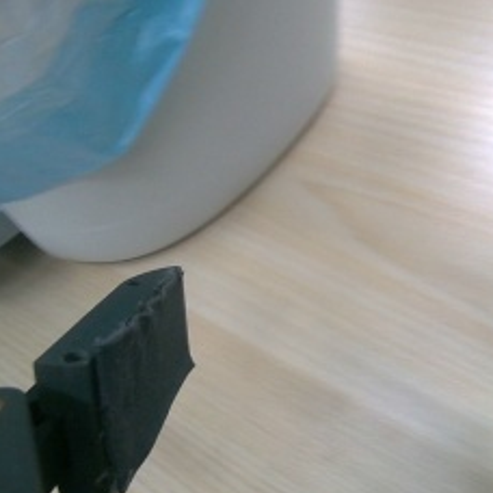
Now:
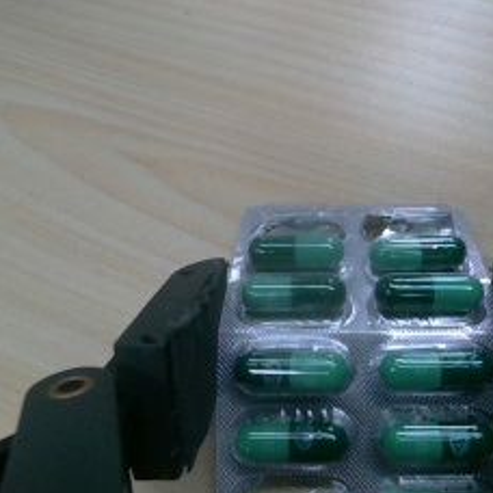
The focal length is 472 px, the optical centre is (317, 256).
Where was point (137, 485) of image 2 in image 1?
on the gripper
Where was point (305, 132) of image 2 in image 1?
out of view
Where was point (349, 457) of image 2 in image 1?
out of view
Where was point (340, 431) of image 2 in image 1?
out of view
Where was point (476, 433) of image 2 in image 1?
out of view
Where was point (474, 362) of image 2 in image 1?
out of view
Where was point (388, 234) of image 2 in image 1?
out of view
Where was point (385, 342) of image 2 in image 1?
out of view
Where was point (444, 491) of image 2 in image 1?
out of view
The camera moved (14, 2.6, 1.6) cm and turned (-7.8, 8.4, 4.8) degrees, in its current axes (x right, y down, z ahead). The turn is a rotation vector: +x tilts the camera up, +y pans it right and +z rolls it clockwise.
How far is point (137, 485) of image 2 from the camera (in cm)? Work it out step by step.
Match in image 1: it moves with the camera, so can't triangulate
Depth ≈ 8.3 cm
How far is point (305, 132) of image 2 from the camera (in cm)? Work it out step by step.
Match in image 1: out of view, so can't triangulate
Depth ≈ 14.5 cm
